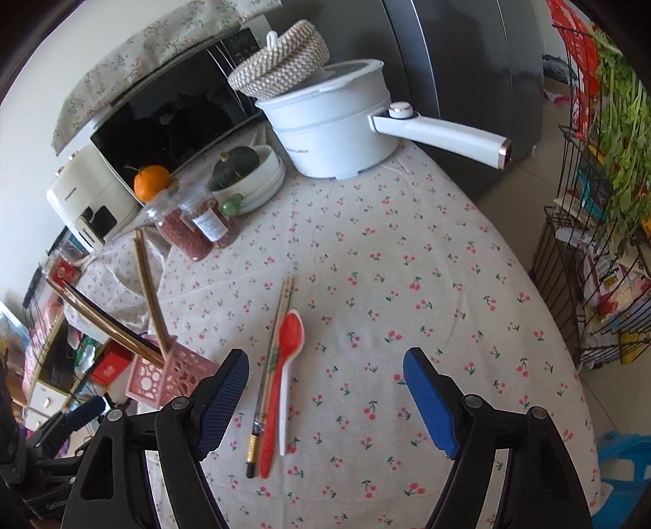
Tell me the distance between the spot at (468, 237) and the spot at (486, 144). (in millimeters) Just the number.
120
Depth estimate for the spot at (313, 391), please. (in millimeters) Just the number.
241
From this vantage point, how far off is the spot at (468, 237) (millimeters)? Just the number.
273
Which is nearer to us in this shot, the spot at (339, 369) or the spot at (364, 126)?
spot at (339, 369)
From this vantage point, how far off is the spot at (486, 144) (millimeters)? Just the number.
211
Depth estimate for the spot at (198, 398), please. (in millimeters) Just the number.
76
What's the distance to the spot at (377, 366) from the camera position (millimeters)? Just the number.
234
